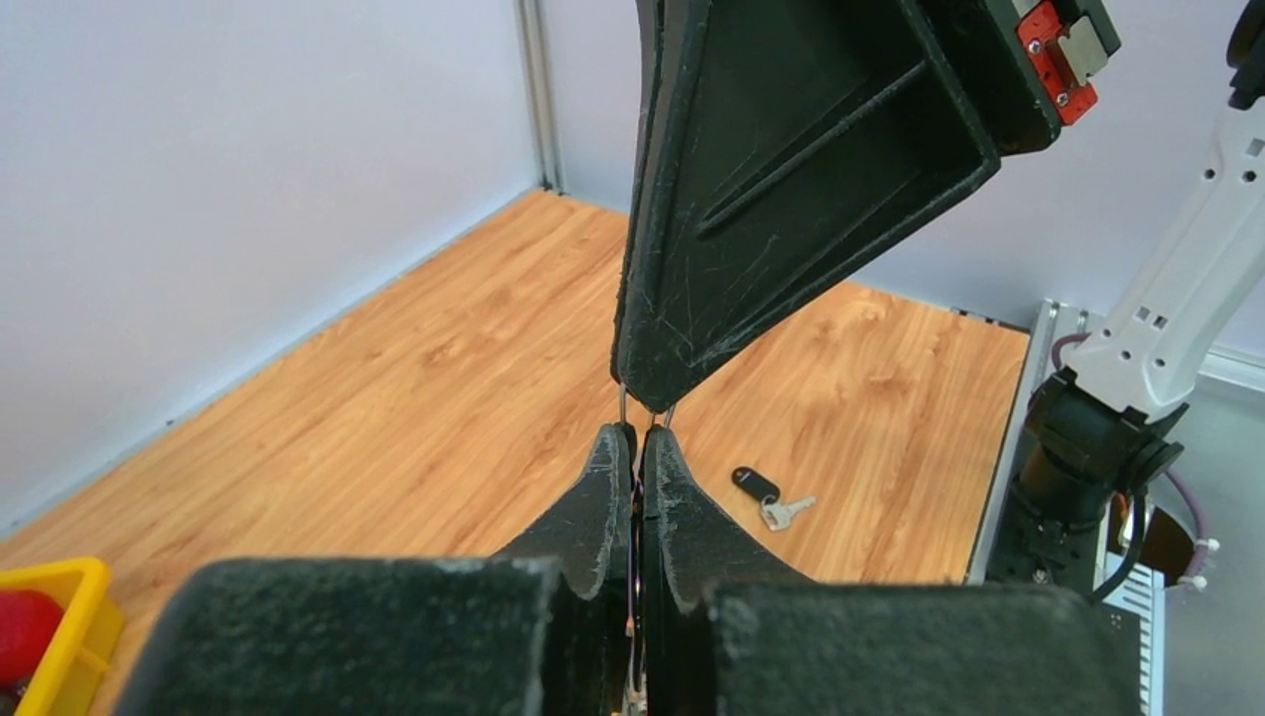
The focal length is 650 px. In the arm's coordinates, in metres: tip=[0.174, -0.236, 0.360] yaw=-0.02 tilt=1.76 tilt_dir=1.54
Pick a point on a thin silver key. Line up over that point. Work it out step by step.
Thin silver key: pixel (779, 513)
Going straight down, the gripper lands at: (637, 440)
Offset right in the picture ≈ 0.100 m
Offset up in the picture ≈ 0.232 m (measured in the arm's xy plane; from this camera angle, the point appears below the landing spot)
Picture right, in the arm's axes = (cos(yaw), sin(yaw)) = (cos(-0.02), sin(-0.02)) = (1.000, -0.020)
Picture up, in the arm's axes = (-sin(yaw), cos(yaw)) = (0.020, 1.000)
Move = offset right × picture right + offset up × picture up = 0.100 × (1.000, -0.020) + 0.232 × (0.020, 1.000) = (0.105, 0.230) m
Target = tip + move = (0.174, -0.236) + (0.105, 0.230) = (0.279, -0.006) m
Distance to move = √(0.105² + 0.230²) = 0.253 m
Lined up before moving (within 0.02 m)? 0.253 ≥ 0.02, so no
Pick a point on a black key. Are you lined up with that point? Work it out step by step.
Black key: pixel (752, 484)
Going straight down, the gripper lands at: (637, 440)
Offset right in the picture ≈ 0.082 m
Offset up in the picture ≈ 0.263 m (measured in the arm's xy plane; from this camera angle, the point appears below the landing spot)
Picture right, in the arm's axes = (cos(yaw), sin(yaw)) = (cos(-0.02), sin(-0.02)) = (1.000, -0.020)
Picture up, in the arm's axes = (-sin(yaw), cos(yaw)) = (0.020, 1.000)
Move = offset right × picture right + offset up × picture up = 0.082 × (1.000, -0.020) + 0.263 × (0.020, 1.000) = (0.087, 0.261) m
Target = tip + move = (0.174, -0.236) + (0.087, 0.261) = (0.261, 0.025) m
Distance to move = √(0.087² + 0.261²) = 0.275 m
Lined up (within 0.02 m)? 0.275 ≥ 0.02, so no
